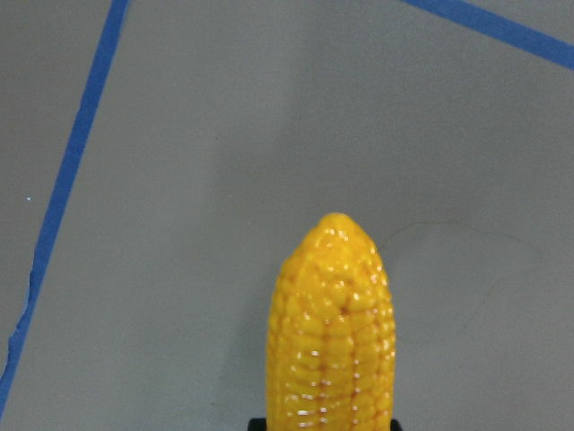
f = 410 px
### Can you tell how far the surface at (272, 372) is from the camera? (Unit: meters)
The surface at (272, 372) sits about 0.150 meters away.

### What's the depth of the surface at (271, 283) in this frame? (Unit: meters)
It's 0.231 meters away.

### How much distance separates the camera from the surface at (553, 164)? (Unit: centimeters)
Estimated at 20.8 centimeters.

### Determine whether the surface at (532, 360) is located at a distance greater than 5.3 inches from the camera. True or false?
true

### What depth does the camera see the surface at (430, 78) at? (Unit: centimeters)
Its depth is about 20.7 centimeters.

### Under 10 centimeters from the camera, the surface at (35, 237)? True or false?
false

